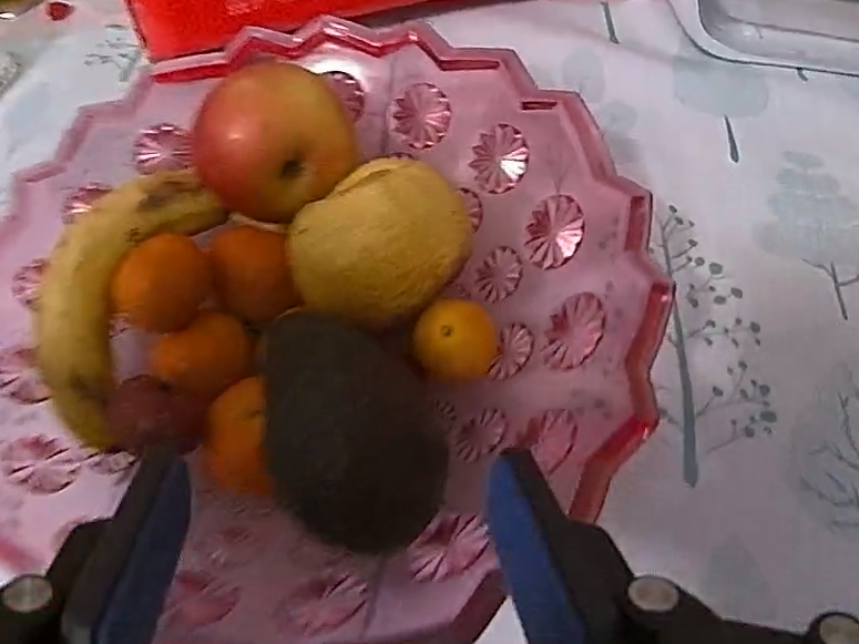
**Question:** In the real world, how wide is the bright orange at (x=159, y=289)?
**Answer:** around 3.6 cm

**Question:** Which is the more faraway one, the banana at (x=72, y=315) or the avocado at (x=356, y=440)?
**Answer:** the banana

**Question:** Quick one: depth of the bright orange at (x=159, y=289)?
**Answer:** around 25.0 cm

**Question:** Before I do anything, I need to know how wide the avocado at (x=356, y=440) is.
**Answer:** around 5.3 cm

